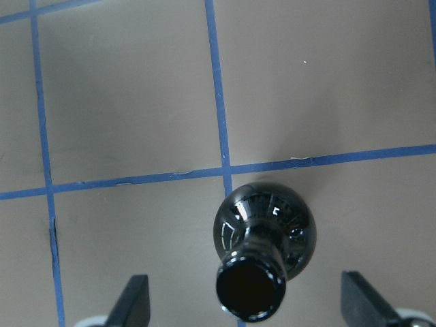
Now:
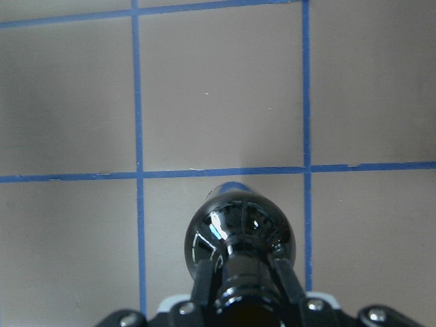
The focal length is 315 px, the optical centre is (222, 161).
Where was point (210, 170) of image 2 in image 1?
[317, 158]
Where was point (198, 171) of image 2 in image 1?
[301, 160]
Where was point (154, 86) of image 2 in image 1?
[237, 59]
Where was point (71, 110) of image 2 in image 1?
[138, 99]
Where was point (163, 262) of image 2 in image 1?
hidden
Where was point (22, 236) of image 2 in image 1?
[89, 254]
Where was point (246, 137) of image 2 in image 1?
[361, 112]
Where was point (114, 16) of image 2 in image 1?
out of view
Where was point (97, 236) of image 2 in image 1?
[179, 249]
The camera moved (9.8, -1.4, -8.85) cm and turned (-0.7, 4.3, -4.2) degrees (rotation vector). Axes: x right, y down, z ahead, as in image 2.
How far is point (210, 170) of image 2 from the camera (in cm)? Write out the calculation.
Same point in image 1: (317, 158)
Lens distortion: small
With the camera's turn undone = (317, 158) rotated by (0.7, -4.3, 4.2) degrees = (292, 160)
Shift in x = 292 − 210 = 82 px
Pixels from centre = 292 − 222 = 70 px
Depth = (focal length × move right − pixels from centre × move ahead) / shift = (315 × 9.8 − 70 × (-8.85)) / 82 = (3087 − (-619.5)) / 82 = 3706.5 / 82 = 45.2 cm
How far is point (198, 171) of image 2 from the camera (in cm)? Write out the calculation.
Same point in image 1: (301, 160)
Lens distortion: small
With the camera's turn undone = (301, 160) rotated by (0.7, -4.3, 4.2) degrees = (276, 161)
Shift in x = 276 − 198 = 78 px
Pixels from centre = 276 − 222 = 54 px
Depth = (focal length × move right − pixels from centre × move ahead) / shift = (315 × 9.8 − 54 × (-8.85)) / 78 = (3087 − (-477.9)) / 78 = 3564.9 / 78 = 45.7 cm
